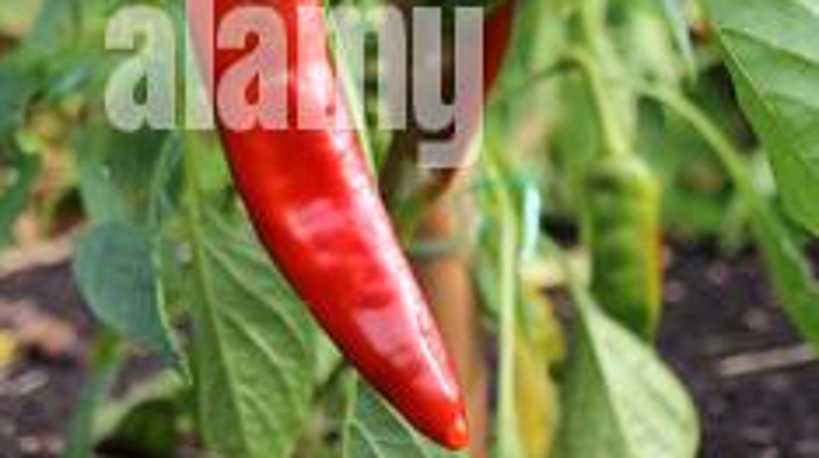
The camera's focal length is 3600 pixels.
Is the red chili pepper at (302, 85) more than 1000 millimeters from where the picture was taken? True or false?
false
How far from the green unripe pepper at (624, 239) is the red chili pepper at (302, 85)? No need to be exact.
The distance is about 166 millimeters.
What's the depth of the green unripe pepper at (624, 239) in this frame? No need to be exact.
I'd estimate 786 millimeters.
Let me know whether the spot at (1, 99) is farther from the camera than 590 millimeters. True or false?
true
Which is nearer in depth, the spot at (145, 82) or the spot at (803, 141)?
The spot at (803, 141) is closer to the camera.
